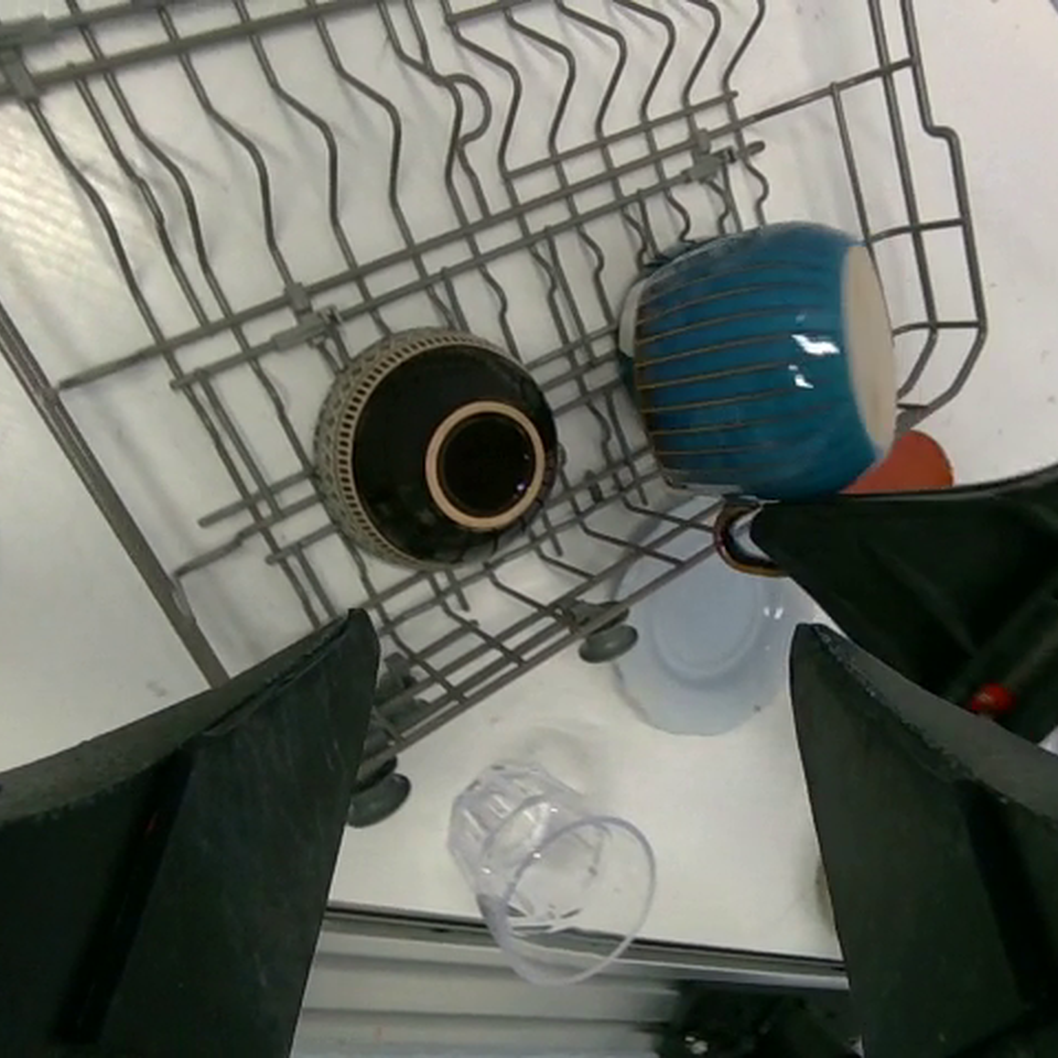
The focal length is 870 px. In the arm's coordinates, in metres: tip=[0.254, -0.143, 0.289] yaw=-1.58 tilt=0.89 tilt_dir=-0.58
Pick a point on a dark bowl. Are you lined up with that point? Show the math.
Dark bowl: pixel (435, 430)
Going straight down, the gripper lands at: (256, 482)
Error right in the picture ≈ 0.057 m
Error up in the picture ≈ 0.025 m
Picture right, in the arm's axes = (cos(yaw), sin(yaw)) = (cos(-1.58), sin(-1.58)) = (-0.009, -1.000)
Picture up, in the arm's axes = (-sin(yaw), cos(yaw)) = (1.000, -0.009)
Move = error right × picture right + error up × picture up = 0.057 × (-0.009, -1.000) + 0.025 × (1.000, -0.009) = (0.024, -0.057) m
Target = tip + move = (0.254, -0.143) + (0.024, -0.057) = (0.278, -0.200) m
Length of the move = √(0.024² + (-0.057)²) = 0.062 m
Lined up (within 0.02 m)? 0.062 ≥ 0.02, so no
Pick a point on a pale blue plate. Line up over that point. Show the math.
Pale blue plate: pixel (704, 666)
Going straight down, the gripper lands at: (256, 482)
Error right in the picture ≈ 0.247 m
Error up in the picture ≈ -0.124 m
Picture right, in the arm's axes = (cos(yaw), sin(yaw)) = (cos(-1.58), sin(-1.58)) = (-0.009, -1.000)
Picture up, in the arm's axes = (-sin(yaw), cos(yaw)) = (1.000, -0.009)
Move = error right × picture right + error up × picture up = 0.247 × (-0.009, -1.000) + (-0.124) × (1.000, -0.009) = (-0.126, -0.246) m
Target = tip + move = (0.254, -0.143) + (-0.126, -0.246) = (0.128, -0.389) m
Length of the move = √((-0.126)² + (-0.246)²) = 0.276 m
Lined up already (within 0.02 m)? 0.276 ≥ 0.02, so no
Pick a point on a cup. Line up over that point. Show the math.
Cup: pixel (558, 871)
Going straight down, the gripper lands at: (256, 482)
Error right in the picture ≈ 0.152 m
Error up in the picture ≈ -0.235 m
Picture right, in the arm's axes = (cos(yaw), sin(yaw)) = (cos(-1.58), sin(-1.58)) = (-0.009, -1.000)
Picture up, in the arm's axes = (-sin(yaw), cos(yaw)) = (1.000, -0.009)
Move = error right × picture right + error up × picture up = 0.152 × (-0.009, -1.000) + (-0.235) × (1.000, -0.009) = (-0.236, -0.150) m
Target = tip + move = (0.254, -0.143) + (-0.236, -0.150) = (0.018, -0.293) m
Length of the move = √((-0.236)² + (-0.150)²) = 0.280 m
Lined up already (within 0.02 m)? 0.280 ≥ 0.02, so no
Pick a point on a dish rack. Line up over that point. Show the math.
Dish rack: pixel (186, 203)
Going straight down, the gripper lands at: (256, 482)
Error right in the picture ≈ -0.025 m
Error up in the picture ≈ 0.109 m
Picture right, in the arm's axes = (cos(yaw), sin(yaw)) = (cos(-1.58), sin(-1.58)) = (-0.009, -1.000)
Picture up, in the arm's axes = (-sin(yaw), cos(yaw)) = (1.000, -0.009)
Move = error right × picture right + error up × picture up = -0.025 × (-0.009, -1.000) + 0.109 × (1.000, -0.009) = (0.109, 0.024) m
Target = tip + move = (0.254, -0.143) + (0.109, 0.024) = (0.363, -0.119) m
Length of the move = √(0.109² + 0.024²) = 0.112 m
Lined up already (within 0.02 m)? 0.112 ≥ 0.02, so no
